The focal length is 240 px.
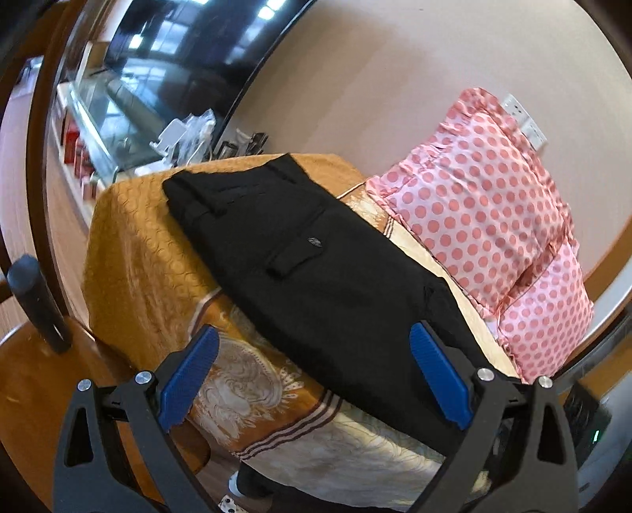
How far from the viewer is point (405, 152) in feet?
1.944

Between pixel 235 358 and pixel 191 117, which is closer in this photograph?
pixel 235 358

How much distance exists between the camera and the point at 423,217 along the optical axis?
512 millimetres

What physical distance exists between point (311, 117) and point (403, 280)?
1.958 ft

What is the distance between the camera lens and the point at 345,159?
66.1 cm

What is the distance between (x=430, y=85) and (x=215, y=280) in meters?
0.705

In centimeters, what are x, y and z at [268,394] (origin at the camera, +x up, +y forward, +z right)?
(-9.0, 14.0, -3.1)

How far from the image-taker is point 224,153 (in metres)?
0.637

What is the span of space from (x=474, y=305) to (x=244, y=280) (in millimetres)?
586

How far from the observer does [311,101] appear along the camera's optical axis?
619 millimetres

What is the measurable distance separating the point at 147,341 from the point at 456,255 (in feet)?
1.970

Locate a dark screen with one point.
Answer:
(190, 51)

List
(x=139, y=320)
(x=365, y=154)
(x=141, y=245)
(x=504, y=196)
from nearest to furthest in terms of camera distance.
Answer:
(x=141, y=245)
(x=139, y=320)
(x=504, y=196)
(x=365, y=154)

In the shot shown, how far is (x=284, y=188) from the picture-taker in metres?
0.233

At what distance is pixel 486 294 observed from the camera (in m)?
0.506

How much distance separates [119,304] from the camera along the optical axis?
0.191 metres

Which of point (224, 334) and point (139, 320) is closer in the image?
point (224, 334)

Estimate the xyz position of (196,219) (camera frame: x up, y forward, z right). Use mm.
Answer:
(24, 137, -74)
